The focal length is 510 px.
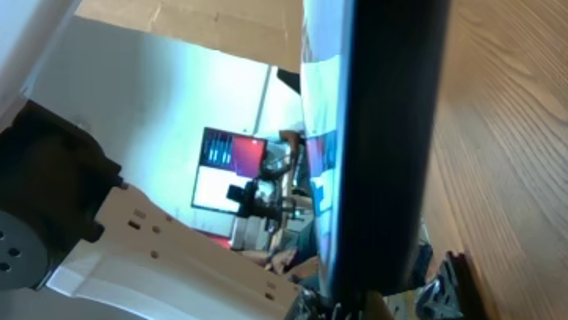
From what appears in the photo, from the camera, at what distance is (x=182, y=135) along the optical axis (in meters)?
3.87

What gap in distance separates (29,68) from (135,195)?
111 mm

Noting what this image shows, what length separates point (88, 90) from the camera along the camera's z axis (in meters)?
3.81

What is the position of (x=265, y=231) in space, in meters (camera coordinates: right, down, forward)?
(-0.073, 0.323, 2.388)

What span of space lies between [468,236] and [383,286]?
0.49 m

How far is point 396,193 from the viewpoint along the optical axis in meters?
0.07

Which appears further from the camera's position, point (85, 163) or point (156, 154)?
point (156, 154)

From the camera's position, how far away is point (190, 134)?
385.5 centimetres

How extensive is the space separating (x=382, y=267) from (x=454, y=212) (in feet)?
1.76

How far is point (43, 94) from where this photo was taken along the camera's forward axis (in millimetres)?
3849

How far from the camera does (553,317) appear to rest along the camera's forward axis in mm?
366

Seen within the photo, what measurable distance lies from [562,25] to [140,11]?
0.62m

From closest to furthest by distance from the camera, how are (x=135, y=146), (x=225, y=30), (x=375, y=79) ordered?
1. (x=375, y=79)
2. (x=225, y=30)
3. (x=135, y=146)

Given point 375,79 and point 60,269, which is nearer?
point 375,79

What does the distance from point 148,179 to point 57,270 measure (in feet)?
12.38

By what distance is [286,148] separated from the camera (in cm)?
302.1

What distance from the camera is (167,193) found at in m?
4.02

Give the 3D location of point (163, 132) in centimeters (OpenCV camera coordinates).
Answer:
(-85.9, -20.7, 387.1)

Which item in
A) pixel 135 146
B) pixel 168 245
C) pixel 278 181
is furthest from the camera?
pixel 135 146

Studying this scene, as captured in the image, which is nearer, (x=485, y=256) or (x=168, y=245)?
(x=168, y=245)

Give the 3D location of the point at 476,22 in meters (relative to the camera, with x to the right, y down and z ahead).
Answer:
(0.250, -0.178, 0.627)

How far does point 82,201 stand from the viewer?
33.0 centimetres

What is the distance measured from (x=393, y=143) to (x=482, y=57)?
1.906 ft
